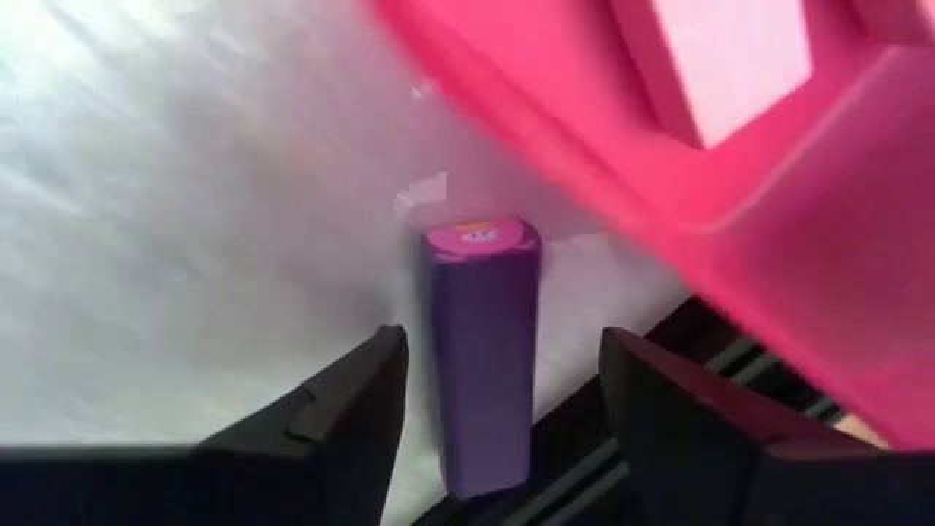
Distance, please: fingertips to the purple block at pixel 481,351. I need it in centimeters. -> 0.7
